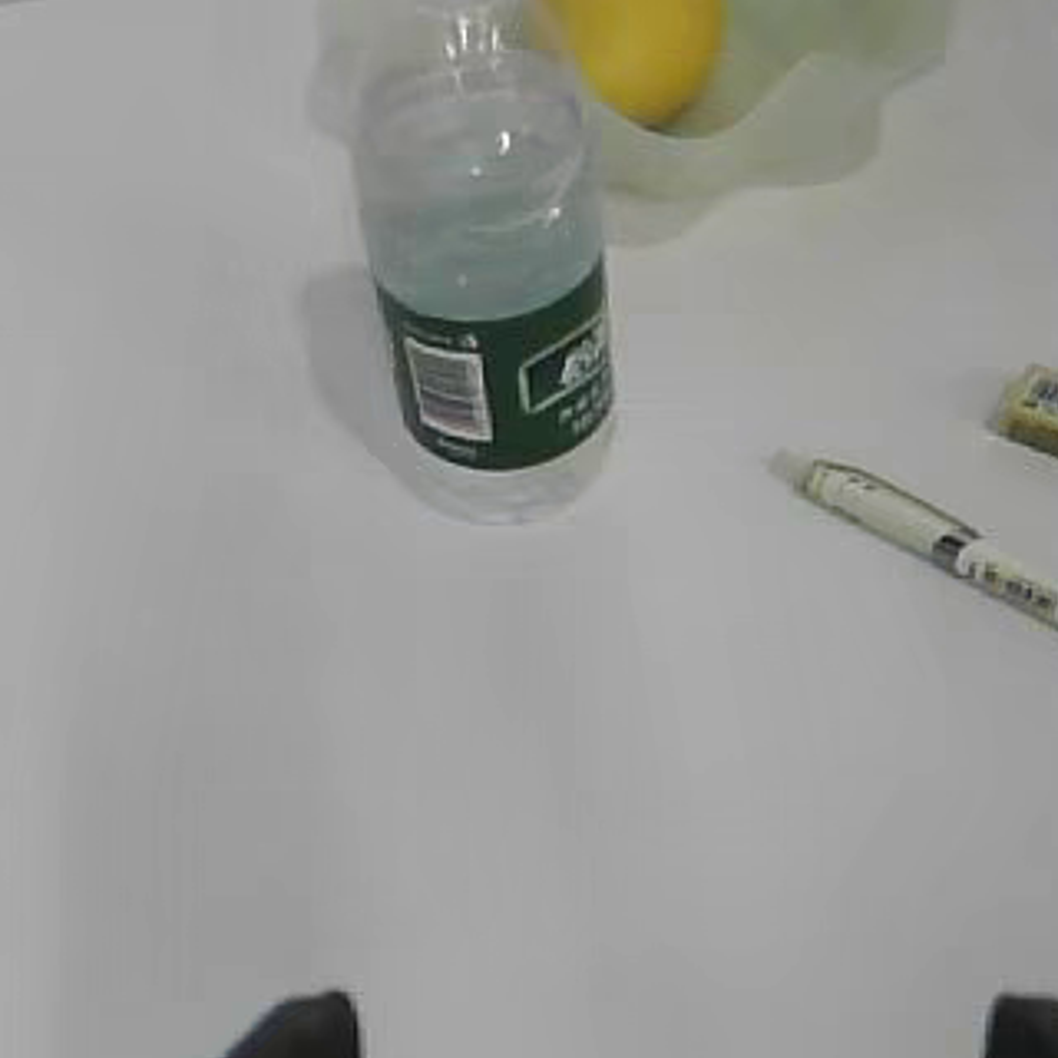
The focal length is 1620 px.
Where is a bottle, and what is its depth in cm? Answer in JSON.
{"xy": [477, 173], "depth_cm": 36.7}
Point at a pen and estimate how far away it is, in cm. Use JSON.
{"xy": [851, 490], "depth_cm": 45.0}
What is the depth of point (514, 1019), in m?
0.37
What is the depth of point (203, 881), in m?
0.39
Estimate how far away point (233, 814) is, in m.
0.40
